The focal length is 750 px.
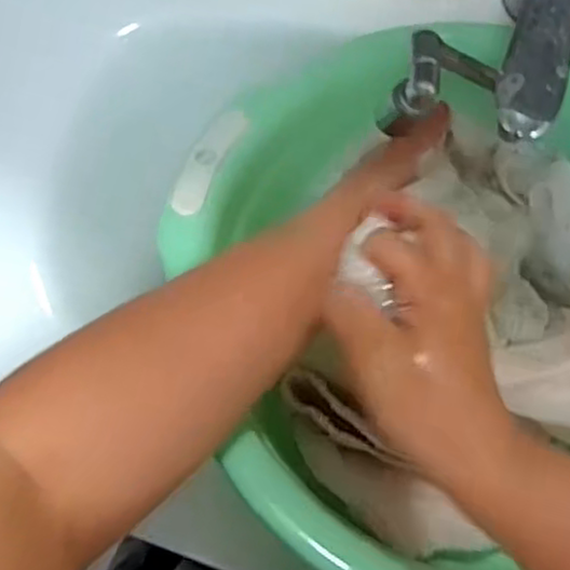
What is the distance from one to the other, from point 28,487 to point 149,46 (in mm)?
367

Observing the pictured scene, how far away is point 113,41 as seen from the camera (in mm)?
547

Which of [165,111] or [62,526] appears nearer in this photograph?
[62,526]

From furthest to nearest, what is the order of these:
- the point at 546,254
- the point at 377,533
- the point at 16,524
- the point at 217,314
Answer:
the point at 546,254 > the point at 377,533 > the point at 217,314 > the point at 16,524

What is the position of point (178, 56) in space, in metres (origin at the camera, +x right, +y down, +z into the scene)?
(-0.080, -0.174, 0.551)

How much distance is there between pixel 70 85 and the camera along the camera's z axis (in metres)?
0.549

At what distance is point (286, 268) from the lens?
1.152ft

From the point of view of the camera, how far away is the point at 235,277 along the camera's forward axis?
0.347 metres

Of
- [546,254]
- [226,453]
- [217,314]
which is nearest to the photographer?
[217,314]

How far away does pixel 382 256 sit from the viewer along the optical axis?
1.046ft

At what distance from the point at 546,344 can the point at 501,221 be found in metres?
0.081

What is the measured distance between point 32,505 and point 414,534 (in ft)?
0.760

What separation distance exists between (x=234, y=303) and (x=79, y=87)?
294mm

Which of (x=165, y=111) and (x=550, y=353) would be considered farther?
(x=165, y=111)

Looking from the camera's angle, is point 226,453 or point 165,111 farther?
point 165,111

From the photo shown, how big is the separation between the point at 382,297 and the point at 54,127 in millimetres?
334

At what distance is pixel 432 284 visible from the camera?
31.2 centimetres

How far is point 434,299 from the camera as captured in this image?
1.005 feet

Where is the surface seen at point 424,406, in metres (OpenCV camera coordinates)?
(0.053, 0.044, 0.285)

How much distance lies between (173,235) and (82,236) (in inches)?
6.30

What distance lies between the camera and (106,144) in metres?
0.558

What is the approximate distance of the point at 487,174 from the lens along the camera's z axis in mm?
544

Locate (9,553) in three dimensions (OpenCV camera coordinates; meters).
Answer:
(-0.088, 0.085, 0.262)
